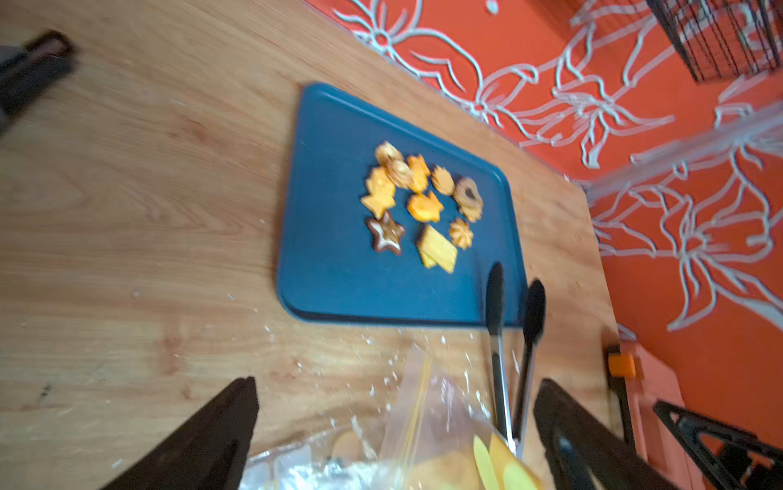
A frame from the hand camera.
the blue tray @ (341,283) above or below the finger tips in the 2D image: above
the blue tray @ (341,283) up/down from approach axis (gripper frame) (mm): down: 79
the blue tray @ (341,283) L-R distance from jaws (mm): left: 57
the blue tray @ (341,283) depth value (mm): 283
